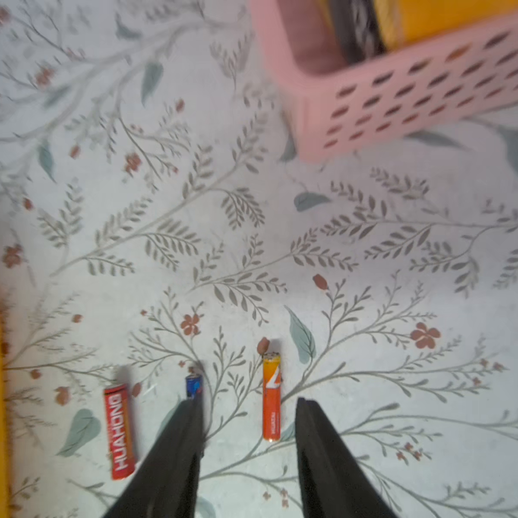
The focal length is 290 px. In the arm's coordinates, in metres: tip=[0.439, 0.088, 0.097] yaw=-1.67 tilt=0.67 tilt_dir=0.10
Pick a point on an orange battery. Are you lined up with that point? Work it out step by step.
Orange battery: at (271, 398)
Spot straight below the gripper: (268, 374)
Error right in the picture: about 0.002 m
Error up in the picture: about -0.012 m
Picture right, in the arm's axes = (cos(yaw), sin(yaw)) = (cos(-1.67), sin(-1.67)) = (-0.099, -0.995)
Picture up, in the arm's axes = (-sin(yaw), cos(yaw)) = (0.995, -0.099)
Move = error right * picture right + error up * picture up = 0.002 * (-0.099, -0.995) + (-0.012) * (0.995, -0.099) = (-0.012, -0.001) m
Goal = tip + move = (0.439, 0.088) + (-0.012, -0.001) = (0.427, 0.087) m
Length of the move = sqrt((-0.012)^2 + (-0.001)^2) = 0.012 m
Lined up (within 0.02 m)? 0.012 < 0.02, so yes
